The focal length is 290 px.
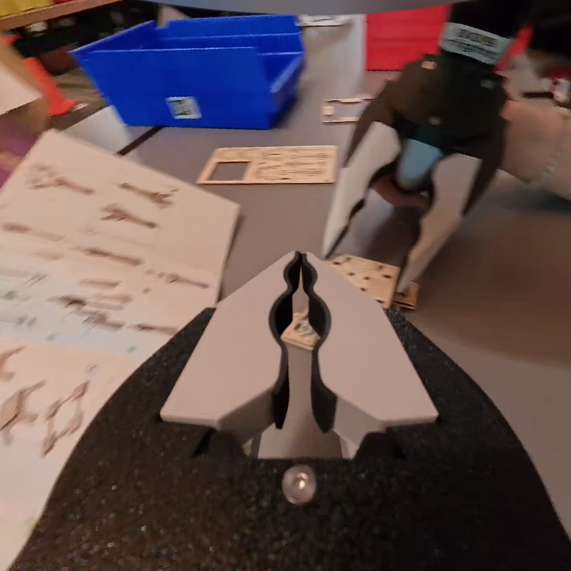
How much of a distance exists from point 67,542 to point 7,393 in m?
0.198

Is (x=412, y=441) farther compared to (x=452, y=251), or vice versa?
(x=452, y=251)

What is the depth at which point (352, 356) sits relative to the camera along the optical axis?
0.079m

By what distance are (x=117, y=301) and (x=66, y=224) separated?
0.076 meters

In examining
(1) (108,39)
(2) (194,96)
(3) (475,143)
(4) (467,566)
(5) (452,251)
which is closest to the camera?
(4) (467,566)

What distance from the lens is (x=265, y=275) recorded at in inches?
4.51

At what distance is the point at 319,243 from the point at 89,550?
0.820ft

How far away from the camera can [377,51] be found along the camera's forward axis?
1.828 feet

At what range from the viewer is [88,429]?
64 millimetres

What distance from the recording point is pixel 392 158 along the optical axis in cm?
19.5

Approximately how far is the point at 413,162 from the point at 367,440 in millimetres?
220

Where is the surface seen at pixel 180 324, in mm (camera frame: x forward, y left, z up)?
(214, 74, -28)

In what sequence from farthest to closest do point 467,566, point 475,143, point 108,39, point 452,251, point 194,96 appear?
1. point 108,39
2. point 194,96
3. point 452,251
4. point 475,143
5. point 467,566

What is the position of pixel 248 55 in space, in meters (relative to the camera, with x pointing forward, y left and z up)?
(0.365, 0.044, 0.288)

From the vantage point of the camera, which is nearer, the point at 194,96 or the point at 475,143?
the point at 475,143

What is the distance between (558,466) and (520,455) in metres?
0.146

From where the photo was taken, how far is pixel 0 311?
0.207 meters

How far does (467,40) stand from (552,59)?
1.019 meters

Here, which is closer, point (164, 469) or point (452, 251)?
point (164, 469)

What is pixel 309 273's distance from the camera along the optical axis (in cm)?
12.0

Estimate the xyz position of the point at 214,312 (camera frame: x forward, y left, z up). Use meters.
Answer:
(0.096, 0.023, -0.009)

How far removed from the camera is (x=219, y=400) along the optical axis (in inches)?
2.71

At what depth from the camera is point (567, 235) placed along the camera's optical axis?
0.803ft
